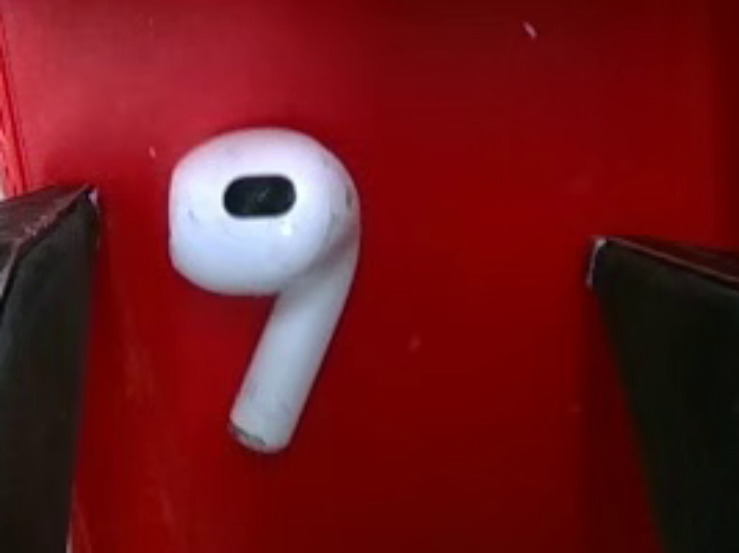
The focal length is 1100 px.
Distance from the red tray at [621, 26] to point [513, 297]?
2.7 cm
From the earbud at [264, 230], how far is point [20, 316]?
2.7 cm
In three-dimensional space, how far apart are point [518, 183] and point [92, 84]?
4.1 cm
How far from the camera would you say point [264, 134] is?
9.7 cm
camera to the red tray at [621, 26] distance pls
10.2 cm
